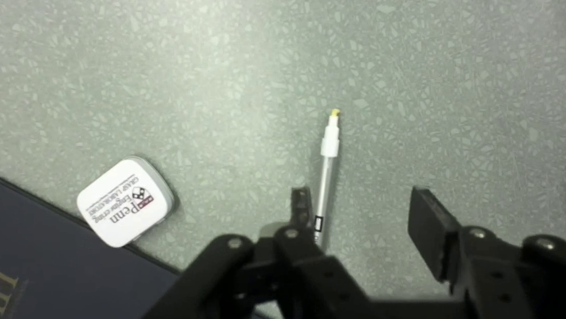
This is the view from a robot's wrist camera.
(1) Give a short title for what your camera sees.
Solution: Gripper over a speckled tabletop
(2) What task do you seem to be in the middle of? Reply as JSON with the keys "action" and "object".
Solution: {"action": "reaching to grasp", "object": "marker"}
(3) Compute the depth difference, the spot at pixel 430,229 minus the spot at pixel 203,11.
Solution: -9.2cm
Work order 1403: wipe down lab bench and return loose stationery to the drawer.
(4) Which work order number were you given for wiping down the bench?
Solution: Work order 1403
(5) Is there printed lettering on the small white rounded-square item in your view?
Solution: Yes, it has printed lettering on it.
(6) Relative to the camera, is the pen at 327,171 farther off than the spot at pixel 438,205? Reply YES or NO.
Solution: YES
